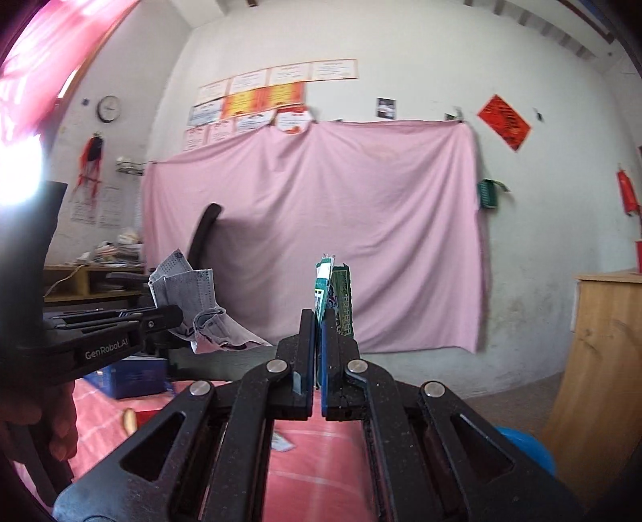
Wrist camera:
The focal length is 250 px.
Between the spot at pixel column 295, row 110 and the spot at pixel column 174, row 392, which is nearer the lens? The spot at pixel column 174, row 392 is closest.
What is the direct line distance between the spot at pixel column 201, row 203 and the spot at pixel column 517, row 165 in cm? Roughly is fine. Best guess: 173 cm.
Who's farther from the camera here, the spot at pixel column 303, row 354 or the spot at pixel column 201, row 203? The spot at pixel column 201, row 203 is deeper.
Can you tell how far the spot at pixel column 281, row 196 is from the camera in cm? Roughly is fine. Looks like 112 cm.
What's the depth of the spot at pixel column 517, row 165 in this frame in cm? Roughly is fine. Looks like 94 cm.
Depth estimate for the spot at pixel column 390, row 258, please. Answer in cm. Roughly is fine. Its depth is about 101 cm.
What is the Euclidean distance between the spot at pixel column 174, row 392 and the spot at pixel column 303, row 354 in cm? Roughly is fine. Somewhere around 43 cm.
